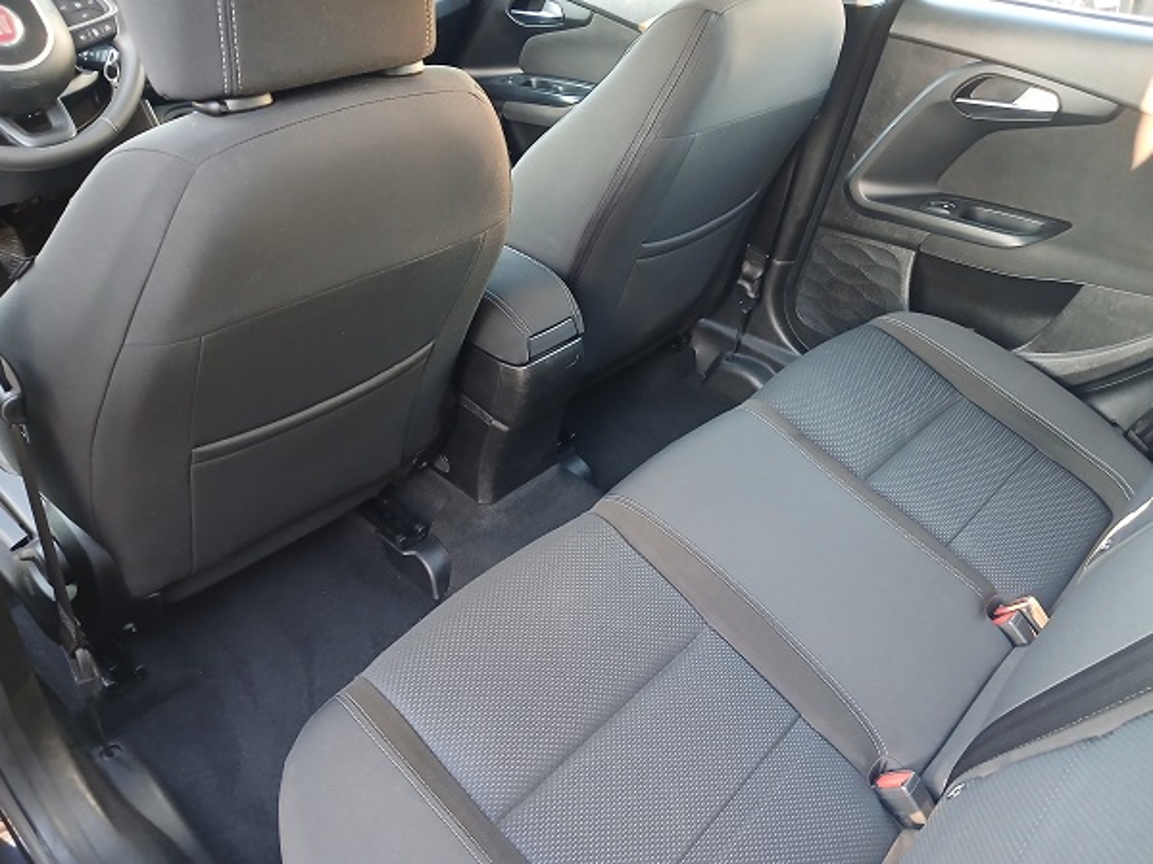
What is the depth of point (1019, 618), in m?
1.123
